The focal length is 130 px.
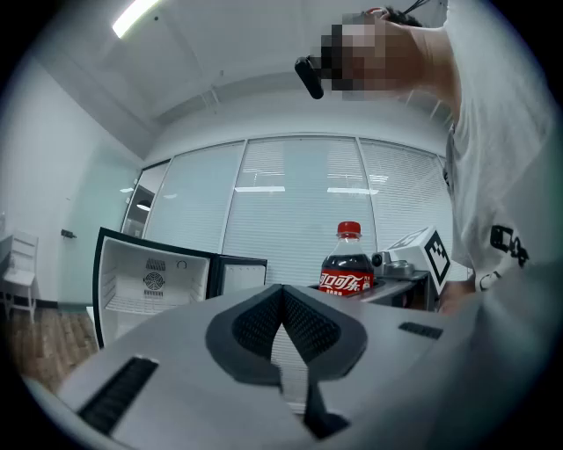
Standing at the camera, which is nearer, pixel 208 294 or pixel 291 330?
pixel 291 330

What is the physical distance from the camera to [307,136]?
1.19 metres

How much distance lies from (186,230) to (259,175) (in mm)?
838

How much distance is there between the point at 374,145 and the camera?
41.86 inches

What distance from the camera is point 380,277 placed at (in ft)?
0.52

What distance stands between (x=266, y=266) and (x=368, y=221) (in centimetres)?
78.0

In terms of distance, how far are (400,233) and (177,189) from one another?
217.8cm

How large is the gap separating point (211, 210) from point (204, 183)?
14.29 inches

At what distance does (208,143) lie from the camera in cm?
139.7

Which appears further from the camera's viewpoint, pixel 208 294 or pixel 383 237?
pixel 383 237

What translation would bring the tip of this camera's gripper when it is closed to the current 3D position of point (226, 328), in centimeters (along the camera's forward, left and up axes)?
(-6.1, 3.3, 0.6)

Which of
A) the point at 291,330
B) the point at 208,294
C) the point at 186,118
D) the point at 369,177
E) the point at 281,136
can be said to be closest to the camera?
the point at 291,330

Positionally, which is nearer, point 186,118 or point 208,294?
point 208,294

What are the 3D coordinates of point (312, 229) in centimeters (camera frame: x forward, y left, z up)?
(90.6, -21.3, -4.1)

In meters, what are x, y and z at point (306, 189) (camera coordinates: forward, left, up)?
(1.011, -0.192, 0.272)

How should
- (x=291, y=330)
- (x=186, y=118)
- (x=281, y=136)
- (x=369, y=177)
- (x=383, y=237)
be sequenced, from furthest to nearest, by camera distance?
(x=186, y=118), (x=281, y=136), (x=369, y=177), (x=383, y=237), (x=291, y=330)

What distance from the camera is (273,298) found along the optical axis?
0.09m

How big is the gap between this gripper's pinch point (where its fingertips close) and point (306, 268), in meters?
0.77

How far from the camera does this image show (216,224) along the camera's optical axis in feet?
3.37

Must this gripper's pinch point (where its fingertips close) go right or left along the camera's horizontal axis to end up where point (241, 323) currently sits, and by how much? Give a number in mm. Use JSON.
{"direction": "left", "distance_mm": 30}

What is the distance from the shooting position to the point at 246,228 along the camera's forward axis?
0.98 metres

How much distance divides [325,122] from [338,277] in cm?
165.4

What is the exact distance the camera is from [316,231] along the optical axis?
0.90 metres

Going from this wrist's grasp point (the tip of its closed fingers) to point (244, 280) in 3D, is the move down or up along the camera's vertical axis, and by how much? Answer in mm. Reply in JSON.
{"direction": "down", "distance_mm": 219}

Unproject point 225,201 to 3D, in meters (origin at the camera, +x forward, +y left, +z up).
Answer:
(1.084, 0.486, 0.192)

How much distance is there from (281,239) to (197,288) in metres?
0.59

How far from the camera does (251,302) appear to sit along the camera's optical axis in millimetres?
75
